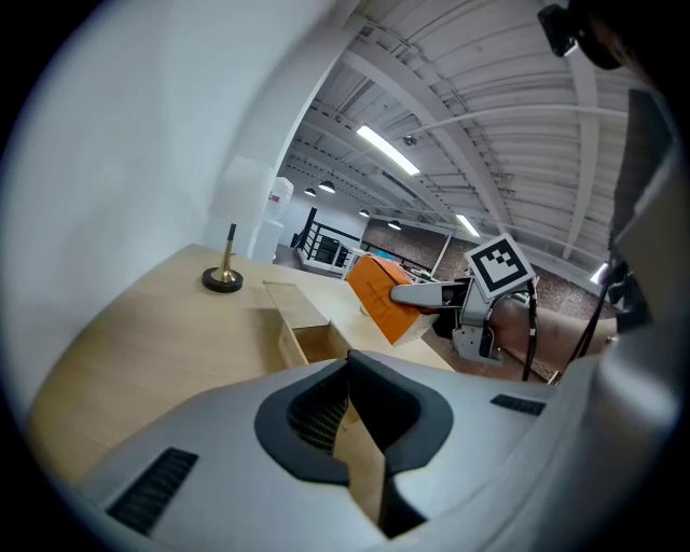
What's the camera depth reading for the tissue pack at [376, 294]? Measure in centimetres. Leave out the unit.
26.3
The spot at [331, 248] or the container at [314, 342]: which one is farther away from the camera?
spot at [331, 248]
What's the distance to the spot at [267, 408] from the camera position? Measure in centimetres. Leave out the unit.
4.9
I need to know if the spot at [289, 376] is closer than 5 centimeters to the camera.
no
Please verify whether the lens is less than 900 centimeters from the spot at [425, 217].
yes
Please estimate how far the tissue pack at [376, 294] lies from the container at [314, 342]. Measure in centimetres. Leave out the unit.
20.4
